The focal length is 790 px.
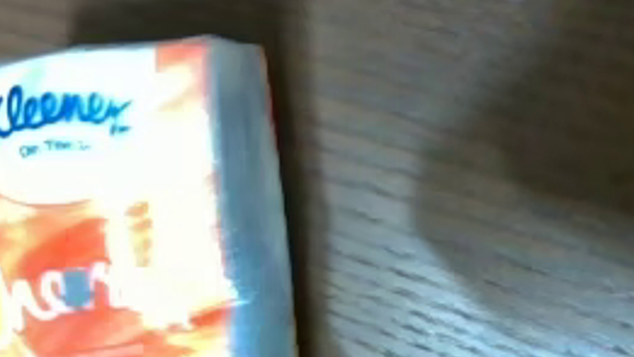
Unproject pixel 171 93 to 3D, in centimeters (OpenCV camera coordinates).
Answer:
(-2.3, -1.3, 12.4)

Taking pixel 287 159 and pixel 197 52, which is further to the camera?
pixel 287 159

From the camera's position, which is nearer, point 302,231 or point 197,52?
point 197,52

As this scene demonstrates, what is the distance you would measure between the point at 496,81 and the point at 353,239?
38 mm

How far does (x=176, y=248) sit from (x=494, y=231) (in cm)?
5.2

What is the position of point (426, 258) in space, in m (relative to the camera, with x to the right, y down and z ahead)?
(0.019, 0.014, 0.137)

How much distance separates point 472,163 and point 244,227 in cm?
3.9

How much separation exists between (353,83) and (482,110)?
2.3 cm

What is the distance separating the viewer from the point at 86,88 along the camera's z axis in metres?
0.128

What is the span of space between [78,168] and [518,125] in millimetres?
72

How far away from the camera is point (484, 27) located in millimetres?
128

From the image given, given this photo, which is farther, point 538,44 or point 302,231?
point 302,231

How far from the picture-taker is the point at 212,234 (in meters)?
0.125

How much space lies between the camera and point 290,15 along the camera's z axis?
0.141 m

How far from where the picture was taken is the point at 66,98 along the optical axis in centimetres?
12.9

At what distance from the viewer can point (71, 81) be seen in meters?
0.128

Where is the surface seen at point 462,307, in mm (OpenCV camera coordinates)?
(25, 22, 136)

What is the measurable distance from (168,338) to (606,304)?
0.070 m

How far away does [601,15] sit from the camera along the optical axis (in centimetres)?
12.0

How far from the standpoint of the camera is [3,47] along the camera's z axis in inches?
6.71

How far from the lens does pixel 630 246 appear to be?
12.3cm
